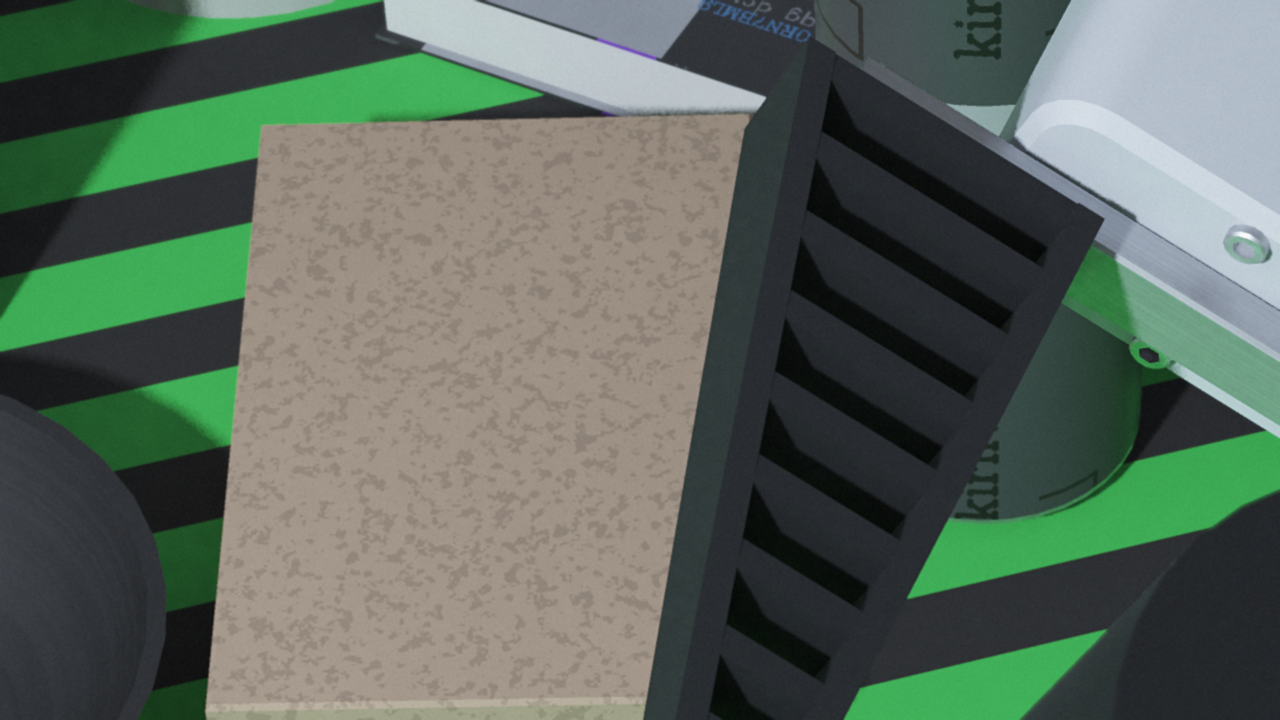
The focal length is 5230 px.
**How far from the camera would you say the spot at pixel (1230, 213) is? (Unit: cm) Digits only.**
56.1

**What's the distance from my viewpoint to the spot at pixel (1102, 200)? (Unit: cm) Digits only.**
56.8

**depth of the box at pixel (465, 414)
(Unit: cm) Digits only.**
85.0

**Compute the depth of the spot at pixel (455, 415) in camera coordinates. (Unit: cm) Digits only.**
85.0

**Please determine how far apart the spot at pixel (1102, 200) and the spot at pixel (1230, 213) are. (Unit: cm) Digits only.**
1.5

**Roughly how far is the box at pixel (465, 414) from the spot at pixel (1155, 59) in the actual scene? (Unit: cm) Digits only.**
30.1

